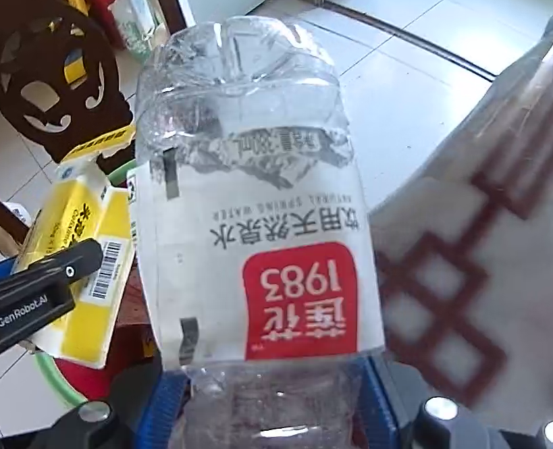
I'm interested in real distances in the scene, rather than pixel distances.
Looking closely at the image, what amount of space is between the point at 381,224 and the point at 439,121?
1153mm

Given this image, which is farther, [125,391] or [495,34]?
[495,34]

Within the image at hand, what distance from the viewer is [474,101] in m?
1.258

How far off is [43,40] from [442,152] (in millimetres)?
460

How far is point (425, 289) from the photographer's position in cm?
19.8

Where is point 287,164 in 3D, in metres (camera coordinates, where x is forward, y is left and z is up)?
(0.099, -0.003, 0.014)

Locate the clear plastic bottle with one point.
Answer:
(258, 235)

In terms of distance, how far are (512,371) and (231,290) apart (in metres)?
0.157

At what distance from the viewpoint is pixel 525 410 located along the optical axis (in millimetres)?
159

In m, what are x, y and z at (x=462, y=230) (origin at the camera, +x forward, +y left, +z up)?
(0.212, -0.102, -0.003)

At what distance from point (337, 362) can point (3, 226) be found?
1.770 ft

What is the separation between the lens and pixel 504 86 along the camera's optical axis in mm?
283

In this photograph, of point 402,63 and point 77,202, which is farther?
point 402,63

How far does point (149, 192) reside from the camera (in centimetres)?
10.2

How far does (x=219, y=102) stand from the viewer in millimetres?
105

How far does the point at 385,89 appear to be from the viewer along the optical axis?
52.37 inches

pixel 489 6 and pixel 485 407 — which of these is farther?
pixel 489 6

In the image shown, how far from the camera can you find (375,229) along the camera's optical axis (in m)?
0.230
